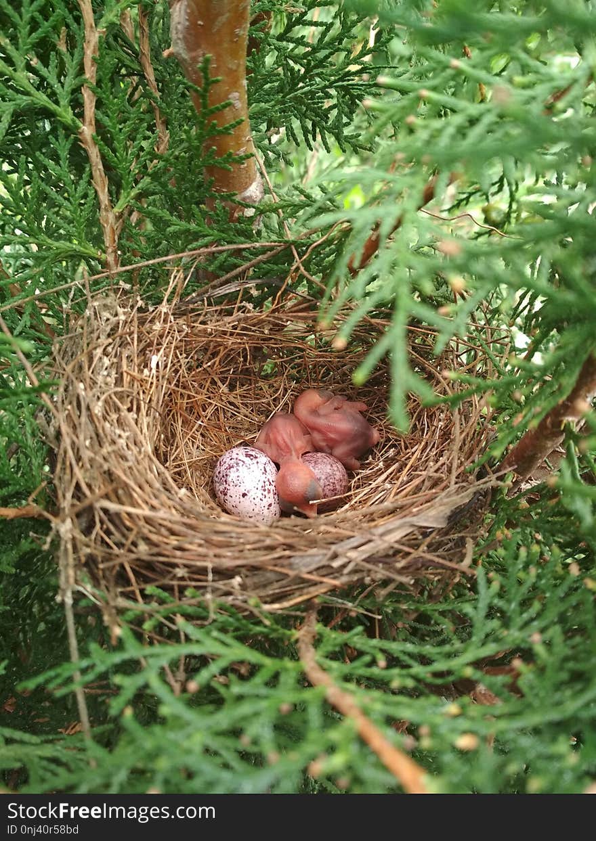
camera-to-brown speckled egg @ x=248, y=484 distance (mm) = 252
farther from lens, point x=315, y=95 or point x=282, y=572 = point x=315, y=95
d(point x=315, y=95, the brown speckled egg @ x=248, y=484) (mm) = 114
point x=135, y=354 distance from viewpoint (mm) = 239
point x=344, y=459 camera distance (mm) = 276
